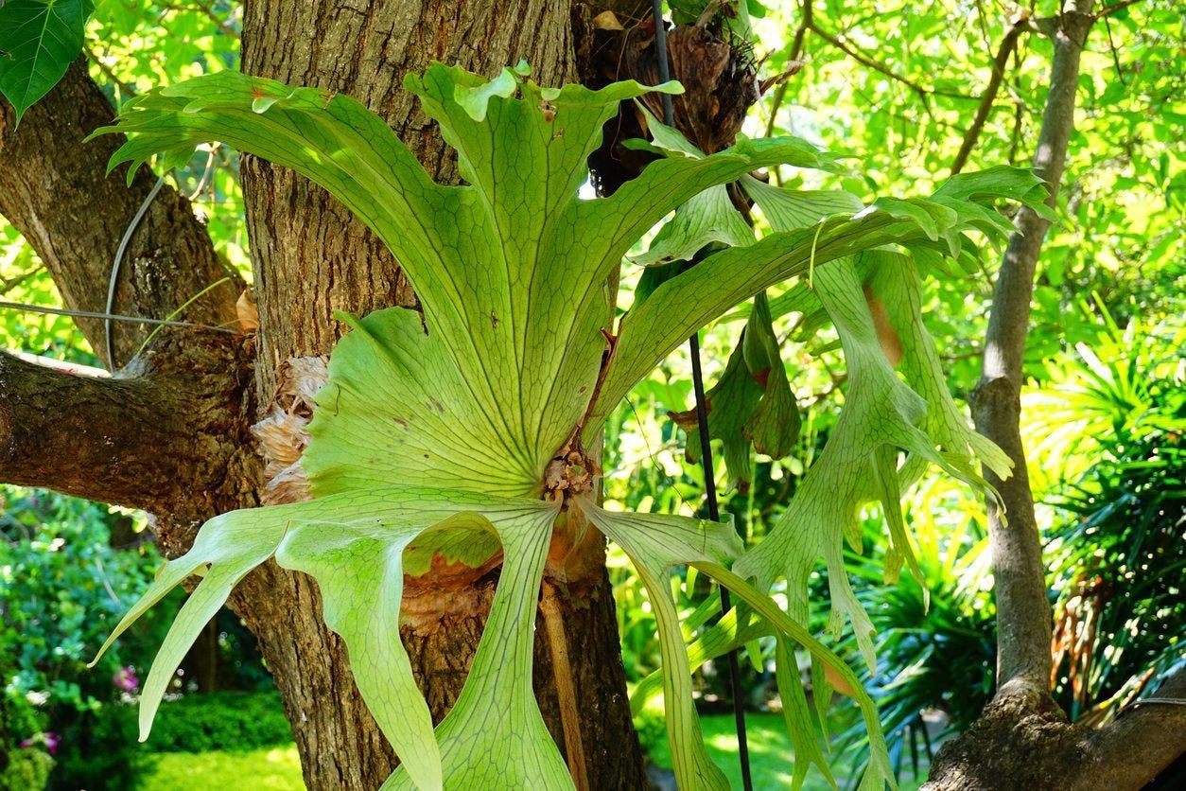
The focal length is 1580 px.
- What's the distance from my viewpoint to point (551, 328)?
- ~1.52 m
- The tree branch at (882, 66): less than 1.1 m from camera?
- nope
- Say the depth of the metal cable at (117, 262).
- ~1.75 m
- Depth reading at point (904, 304)?
- ~1.67 m
- Roughly how far is point (904, 304) from the tree branch at (882, 66) in the actual scene?
- ~1.08 m
- I need the actual distance from the metal cable at (117, 262) to point (172, 291), not the on-screen one.
- ~0.07 m
- What's the camera's distance to point (365, 21)?
- ~1.58 m
- Depth estimate for point (172, 291), please.
- ~1.75 m
